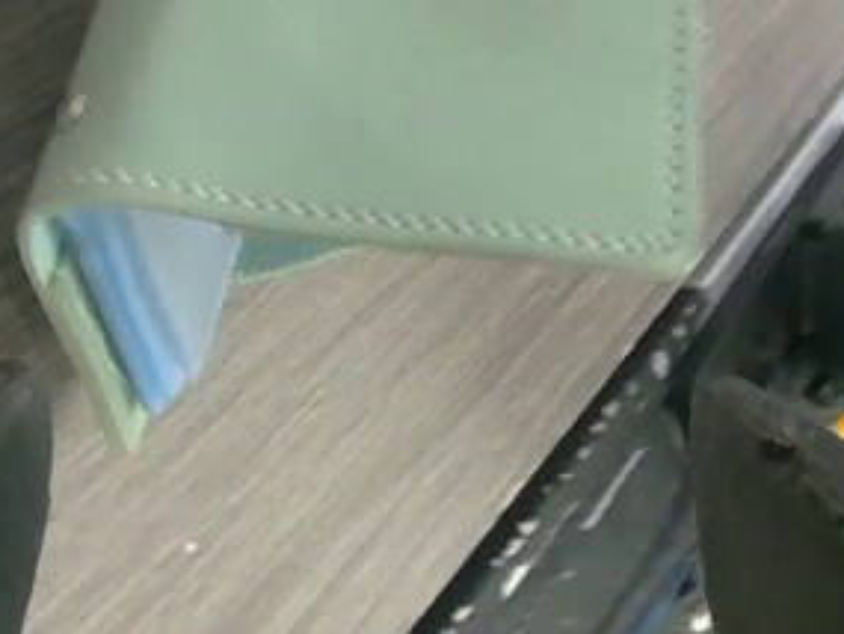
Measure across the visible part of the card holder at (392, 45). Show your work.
True size ≈ 7.8 cm
Edges: (92, 18), (701, 222)
Size in pixels = √((701 − 92)² + (222 − 18)²) = 642 px
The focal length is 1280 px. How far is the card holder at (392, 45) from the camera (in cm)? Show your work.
Depth = focal length × true size ÷ size in pixels = 1280 × 7.8 ÷ 642 = 15.6 cm
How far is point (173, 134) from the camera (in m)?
0.148
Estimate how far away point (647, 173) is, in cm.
15.2
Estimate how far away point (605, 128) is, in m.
0.154
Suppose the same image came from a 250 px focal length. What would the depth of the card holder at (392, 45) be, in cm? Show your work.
Depth = focal length × true size ÷ size in pixels = 250 × 7.8 ÷ 642 = 3.0 cm
